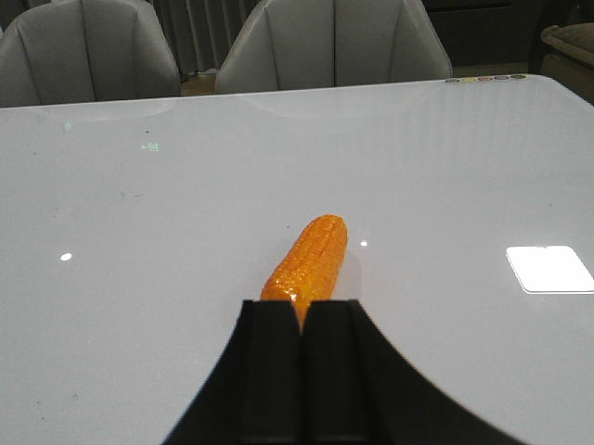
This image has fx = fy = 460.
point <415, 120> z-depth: 678 mm.
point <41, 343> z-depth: 347 mm.
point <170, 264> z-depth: 420 mm.
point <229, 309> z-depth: 364 mm.
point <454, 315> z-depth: 339 mm.
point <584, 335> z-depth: 315 mm.
